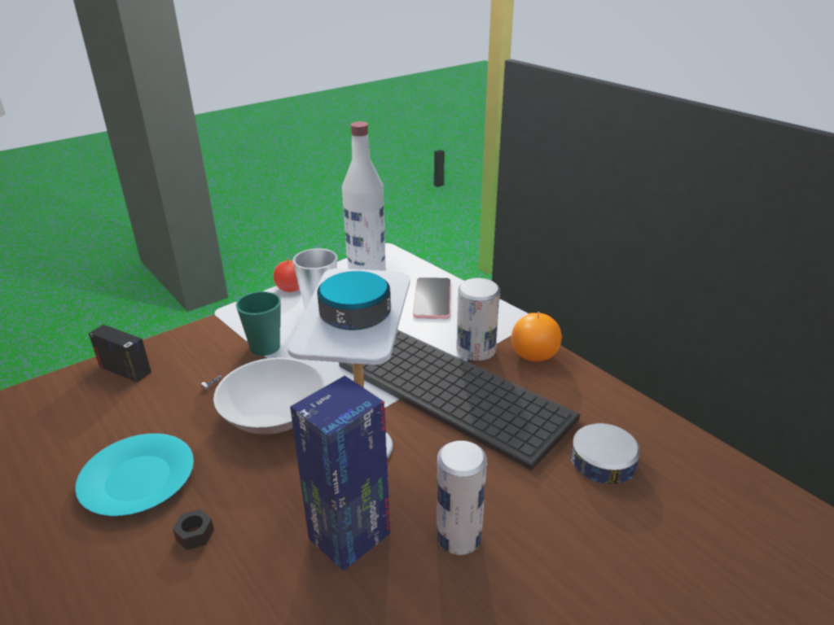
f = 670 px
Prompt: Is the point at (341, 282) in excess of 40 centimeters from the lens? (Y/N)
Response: Y

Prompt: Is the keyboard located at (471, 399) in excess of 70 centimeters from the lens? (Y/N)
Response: Y

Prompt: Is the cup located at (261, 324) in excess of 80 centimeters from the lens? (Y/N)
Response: Y

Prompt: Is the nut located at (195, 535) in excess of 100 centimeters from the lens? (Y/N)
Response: N

